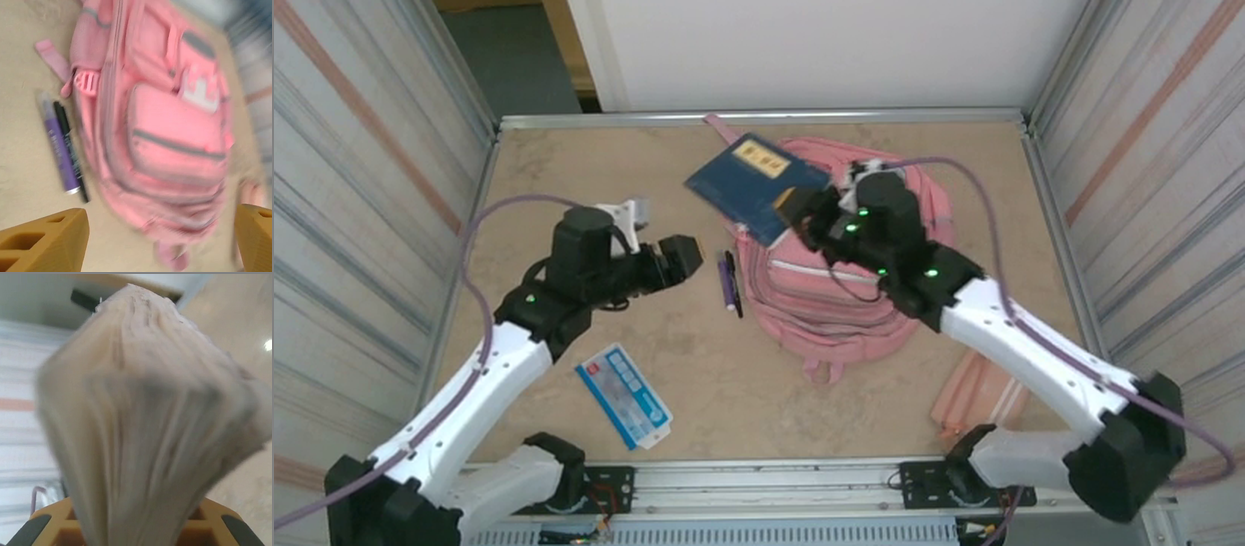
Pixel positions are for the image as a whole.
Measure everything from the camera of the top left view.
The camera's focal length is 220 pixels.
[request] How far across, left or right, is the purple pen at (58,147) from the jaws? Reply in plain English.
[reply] Relative to the jaws, the side-to-side position of the purple pen at (58,147) is 13.1 cm left.
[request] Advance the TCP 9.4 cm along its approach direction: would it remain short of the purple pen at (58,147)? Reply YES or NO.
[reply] YES
